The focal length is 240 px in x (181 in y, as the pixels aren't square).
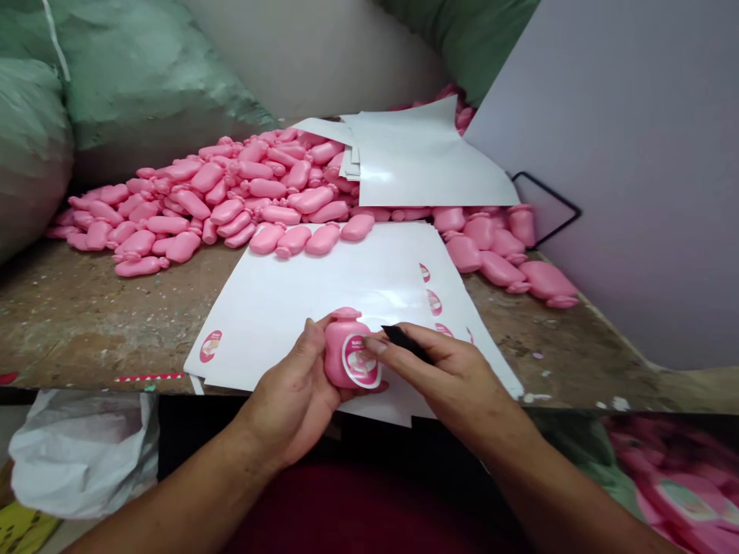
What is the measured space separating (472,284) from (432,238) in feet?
0.36

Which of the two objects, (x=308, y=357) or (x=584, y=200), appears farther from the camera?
(x=584, y=200)

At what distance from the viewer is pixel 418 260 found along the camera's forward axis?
394 millimetres

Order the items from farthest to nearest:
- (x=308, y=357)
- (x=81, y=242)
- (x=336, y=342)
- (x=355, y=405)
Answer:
(x=81, y=242) → (x=355, y=405) → (x=336, y=342) → (x=308, y=357)

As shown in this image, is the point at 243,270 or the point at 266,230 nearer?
the point at 243,270

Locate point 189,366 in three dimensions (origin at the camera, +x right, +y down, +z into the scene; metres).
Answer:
(-0.204, 0.142, 0.231)

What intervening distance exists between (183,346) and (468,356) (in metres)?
0.30

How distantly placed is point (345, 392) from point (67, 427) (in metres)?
0.53

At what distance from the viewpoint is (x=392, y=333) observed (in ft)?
0.64

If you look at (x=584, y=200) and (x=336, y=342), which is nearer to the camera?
(x=336, y=342)

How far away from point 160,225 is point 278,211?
0.22 metres

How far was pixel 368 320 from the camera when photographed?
300mm

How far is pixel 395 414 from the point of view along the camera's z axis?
9.49 inches

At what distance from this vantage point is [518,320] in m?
0.38

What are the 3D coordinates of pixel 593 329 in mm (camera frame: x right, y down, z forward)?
(244, 81, 391)

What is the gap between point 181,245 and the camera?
33.2 centimetres

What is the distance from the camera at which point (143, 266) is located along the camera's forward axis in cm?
30.2

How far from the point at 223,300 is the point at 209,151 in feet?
1.39

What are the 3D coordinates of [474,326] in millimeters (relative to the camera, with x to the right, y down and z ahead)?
(110, 75, 335)

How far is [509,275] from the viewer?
407mm

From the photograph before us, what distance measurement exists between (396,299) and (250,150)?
0.46 m

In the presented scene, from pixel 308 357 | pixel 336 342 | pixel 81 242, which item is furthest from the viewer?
pixel 81 242

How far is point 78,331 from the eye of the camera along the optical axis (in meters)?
0.23
